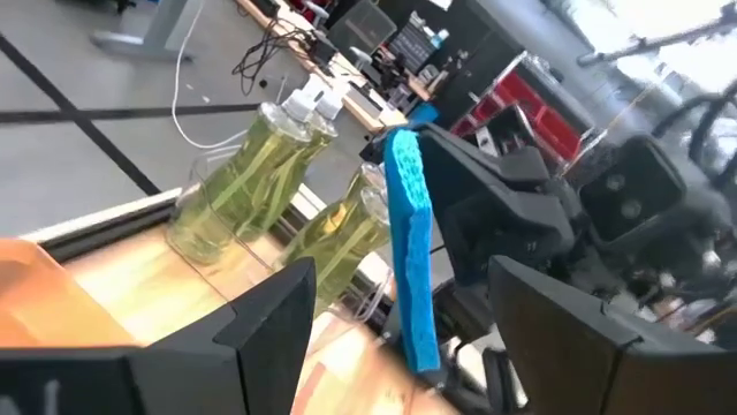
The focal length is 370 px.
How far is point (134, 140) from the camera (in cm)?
174.1
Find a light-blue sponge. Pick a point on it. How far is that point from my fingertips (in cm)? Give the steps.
Where the fingertips would meet: at (406, 276), depth: about 11.0 cm
Light-blue sponge: at (410, 208), depth: about 13.0 cm
Ahead = object depth - fingertip depth = 13.0 - 11.0 = 2.0 cm
Right of the fingertips: about 0.3 cm
Down from the fingertips: about -2.0 cm
Straight-line distance = sqrt(ahead^2 + right^2 + down^2) = sqrt(2.0^2 + 0.3^2 + (-2.0)^2) = 2.8 cm
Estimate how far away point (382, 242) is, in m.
0.394
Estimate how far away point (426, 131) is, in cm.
15.9
